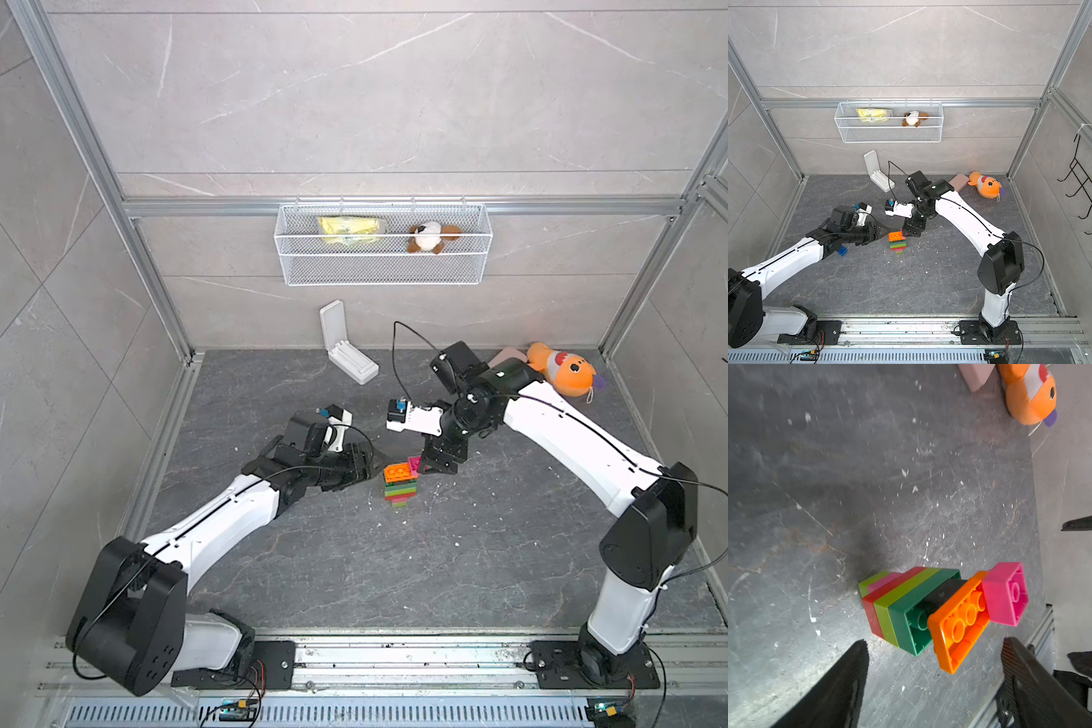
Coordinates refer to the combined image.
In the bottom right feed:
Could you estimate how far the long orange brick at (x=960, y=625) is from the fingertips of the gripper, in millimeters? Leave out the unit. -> 35
